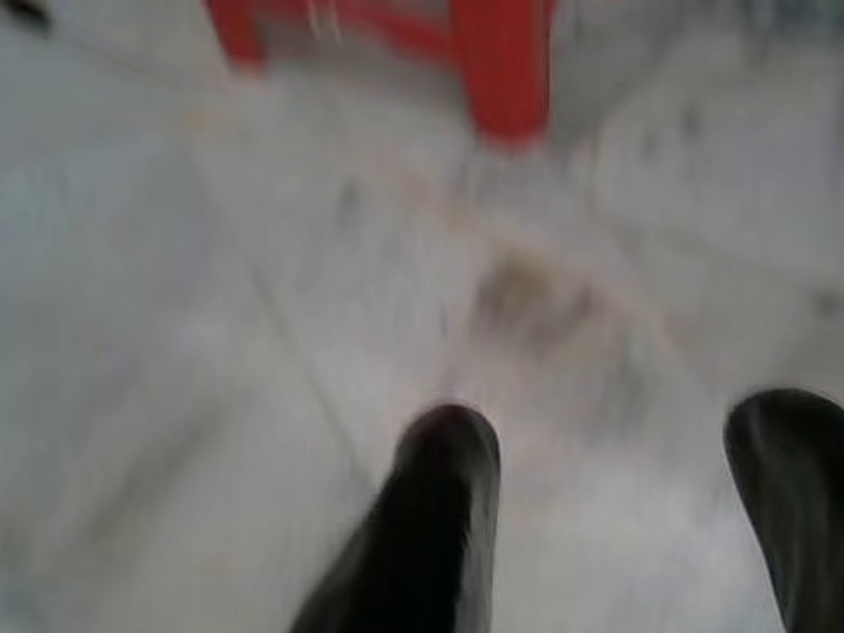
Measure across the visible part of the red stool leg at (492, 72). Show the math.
Physical size: about 7.6 cm
Edge pixels: (462, 72), (548, 72)
Size in the image = 548 - 462 = 86 px
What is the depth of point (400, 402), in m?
0.66
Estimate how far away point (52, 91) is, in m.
0.80
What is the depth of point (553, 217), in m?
0.68
